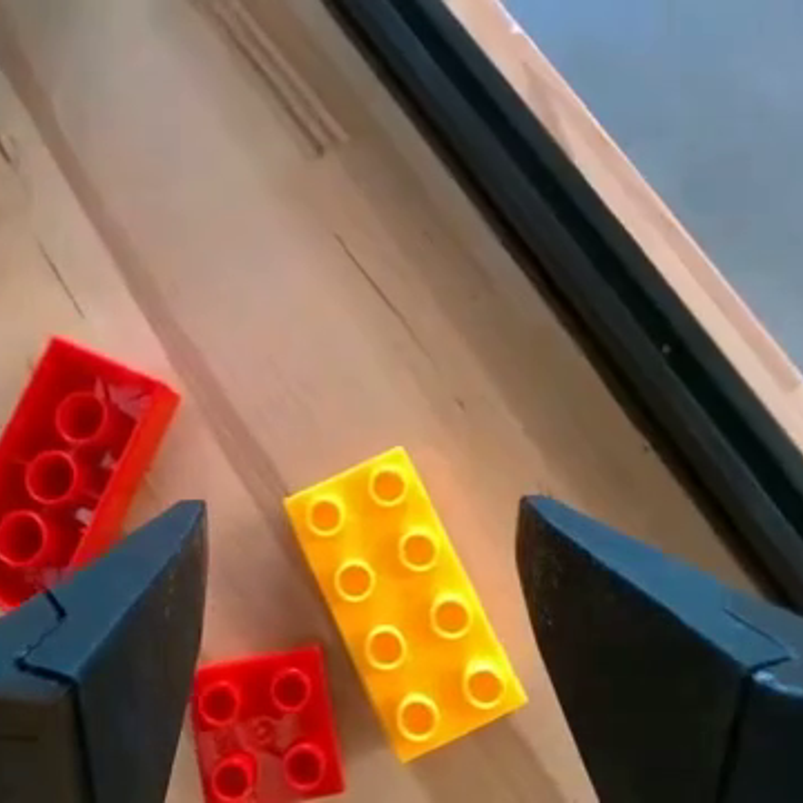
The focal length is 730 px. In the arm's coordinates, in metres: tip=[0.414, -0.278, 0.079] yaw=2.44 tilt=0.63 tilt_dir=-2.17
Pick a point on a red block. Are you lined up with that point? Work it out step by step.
Red block: at (47, 505)
Where the gripper would land if it went straight down: (362, 553)
Error right in the picture ~ -0.075 m
Error up in the picture ~ 0.011 m
Picture right, in the arm's axes = (cos(yaw), sin(yaw)) = (cos(2.44), sin(2.44)) = (-0.764, 0.645)
Picture up, in the arm's axes = (-sin(yaw), cos(yaw)) = (-0.645, -0.764)
Move = error right * picture right + error up * picture up = -0.075 * (-0.764, 0.645) + 0.011 * (-0.645, -0.764) = (0.050, -0.057) m
Goal = tip + move = (0.414, -0.278) + (0.050, -0.057) = (0.464, -0.335) m
Distance to move = sqrt(0.050**2 + (-0.057)**2) = 0.076 m
Lined up (within 0.02 m)? 0.076 >= 0.02, so no
